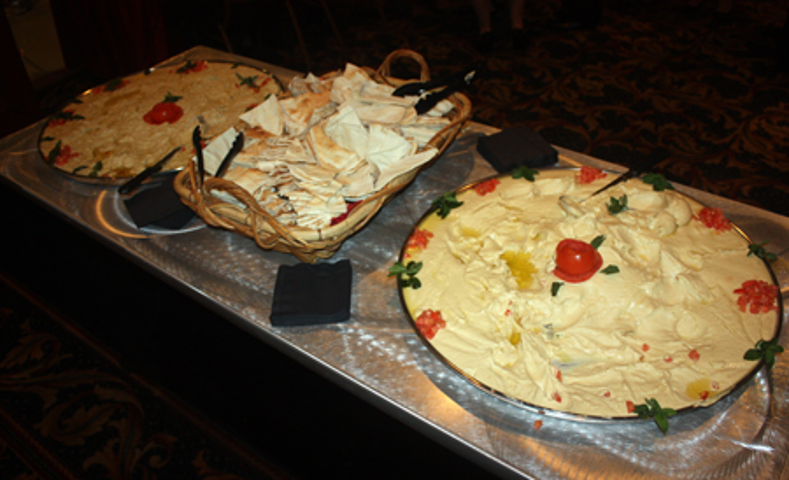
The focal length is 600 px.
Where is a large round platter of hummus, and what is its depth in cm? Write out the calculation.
Pixel: (588, 293)
Opposite edges: (398, 265), (781, 317)
Apparent span = √((781 - 398)² + (317 - 265)²) = 387 px
Physical span ≈ 49.5 cm
Distance from the camera = focal length · physical span / apparent span = 600 · 49.5 / 387 = 76.7 cm
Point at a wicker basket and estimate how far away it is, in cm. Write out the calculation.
Pixel: (304, 235)
Opposite edges: (213, 225), (469, 116)
Apparent span = √((469 - 213)² + (225 - 116)²) = 278 px
Physical span ≈ 39.7 cm
Distance from the camera = focal length · physical span / apparent span = 600 · 39.7 / 278 = 85.7 cm
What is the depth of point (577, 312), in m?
0.750
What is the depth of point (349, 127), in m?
0.956
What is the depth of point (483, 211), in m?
0.901
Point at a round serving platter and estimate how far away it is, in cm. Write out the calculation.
Pixel: (542, 407)
Opposite edges: (402, 302), (763, 361)
Apparent span = √((763 - 402)² + (361 - 302)²) = 366 px
Physical span ≈ 41.2 cm
Distance from the camera = focal length · physical span / apparent span = 600 · 41.2 / 366 = 67.5 cm
